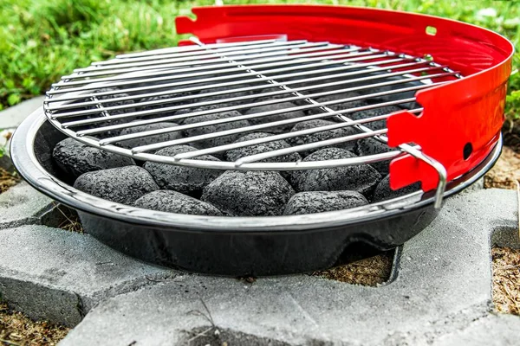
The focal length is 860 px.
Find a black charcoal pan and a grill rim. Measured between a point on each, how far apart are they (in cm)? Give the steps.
Black charcoal pan: pixel (230, 233), depth ≈ 50.0 cm
Grill rim: pixel (215, 221), depth ≈ 50.1 cm
Offset in the image plane ≈ 1.1 cm
Depth offset = 50.1 - 50.0 = 0.1 cm
Distance = √(offset in the image plane² + depth offset²) = √(1.1² + 0.1²) = 1.1 cm
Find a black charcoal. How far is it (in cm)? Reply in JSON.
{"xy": [249, 193], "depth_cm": 56.0}
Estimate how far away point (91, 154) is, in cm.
61.6
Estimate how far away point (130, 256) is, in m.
0.559
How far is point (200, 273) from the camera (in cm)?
54.4
